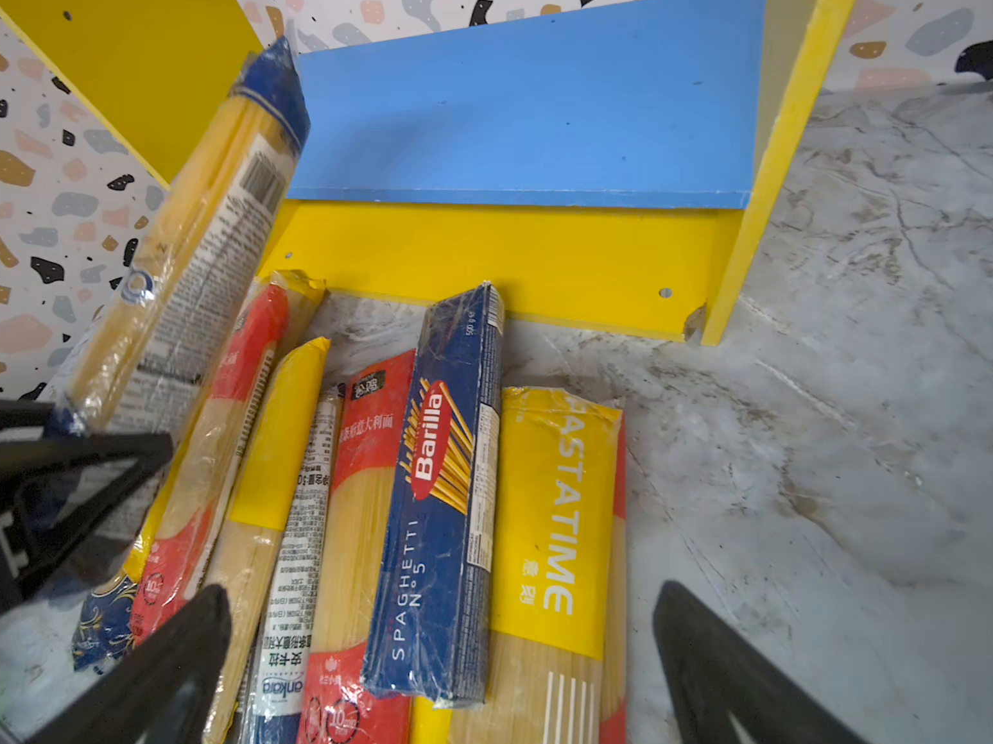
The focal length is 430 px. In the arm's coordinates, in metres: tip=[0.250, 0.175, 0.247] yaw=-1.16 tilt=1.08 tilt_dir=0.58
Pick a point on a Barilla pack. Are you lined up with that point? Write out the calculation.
Barilla pack: at (433, 594)
Where the gripper would land if it went straight down: (540, 640)
Offset right in the image ≈ -0.052 m
Offset up in the image ≈ 0.021 m
Image right, in the arm's axes = (cos(yaw), sin(yaw)) = (cos(-1.16), sin(-1.16)) = (0.399, -0.917)
Image up, in the arm's axes = (-sin(yaw), cos(yaw)) = (0.917, 0.399)
Move = offset right × image right + offset up × image up = -0.052 × (0.399, -0.917) + 0.021 × (0.917, 0.399) = (-0.001, 0.056) m
New position = tip + move = (0.250, 0.175) + (-0.001, 0.056) = (0.249, 0.231) m
Length of the move = √((-0.001)² + 0.056²) = 0.056 m
Lined up (within 0.02 m)? 0.056 ≥ 0.02, so no
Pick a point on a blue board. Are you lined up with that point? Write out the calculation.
Blue board: at (595, 104)
Where the gripper would land if it went straight down: (540, 640)
Offset right in the image ≈ 0.088 m
Offset up in the image ≈ 0.285 m
Image right, in the arm's axes = (cos(yaw), sin(yaw)) = (cos(-1.16), sin(-1.16)) = (0.399, -0.917)
Image up, in the arm's axes = (-sin(yaw), cos(yaw)) = (0.917, 0.399)
Move = offset right × image right + offset up × image up = 0.088 × (0.399, -0.917) + 0.285 × (0.917, 0.399) = (0.296, 0.033) m
New position = tip + move = (0.250, 0.175) + (0.296, 0.033) = (0.546, 0.208) m
Length of the move = √(0.296² + 0.033²) = 0.298 m
Lined up (within 0.02 m)? 0.298 ≥ 0.02, so no
